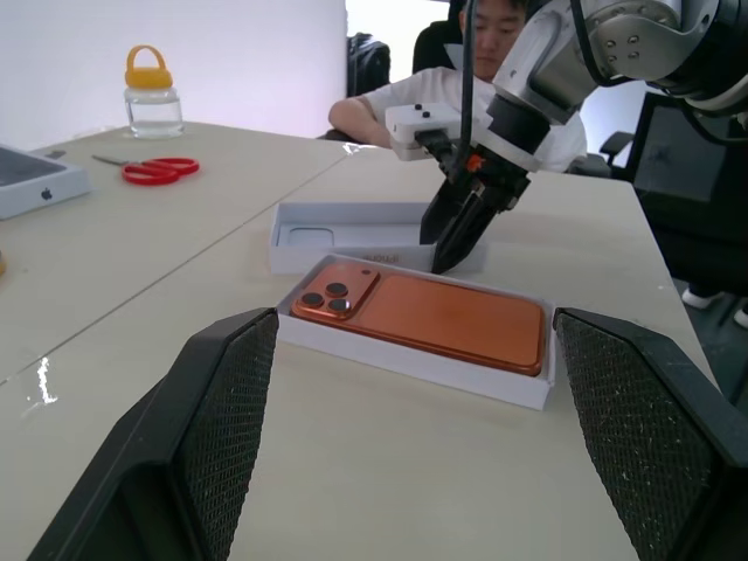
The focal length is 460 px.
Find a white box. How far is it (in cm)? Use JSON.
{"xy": [499, 385], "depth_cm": 25.2}
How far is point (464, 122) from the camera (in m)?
0.300
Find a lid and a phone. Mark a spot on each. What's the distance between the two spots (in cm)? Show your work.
Lid: pixel (144, 76), depth: about 66.2 cm
Phone: pixel (473, 326), depth: about 28.4 cm
Offset across the image: about 51.6 cm
Depth offset = 66.2 - 28.4 = 37.8 cm
Distance = sqrt(offset across the image^2 + depth offset^2) = sqrt(51.6^2 + 37.8^2) = 64.0 cm
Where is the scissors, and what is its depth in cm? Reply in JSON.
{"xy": [154, 172], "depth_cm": 54.2}
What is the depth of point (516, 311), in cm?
30.1
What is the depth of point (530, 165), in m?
0.331
